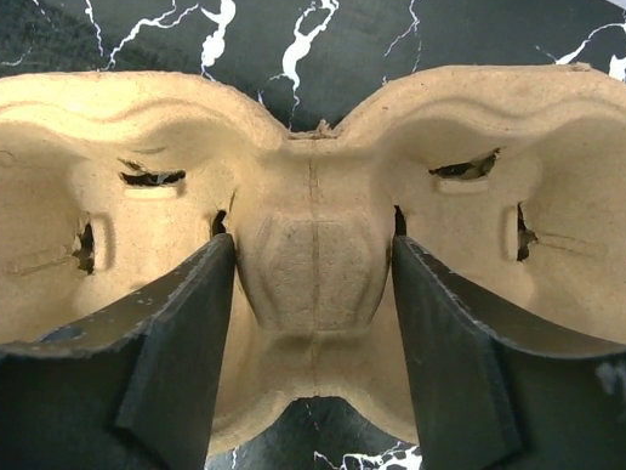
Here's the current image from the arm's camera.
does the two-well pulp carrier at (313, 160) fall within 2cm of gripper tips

no

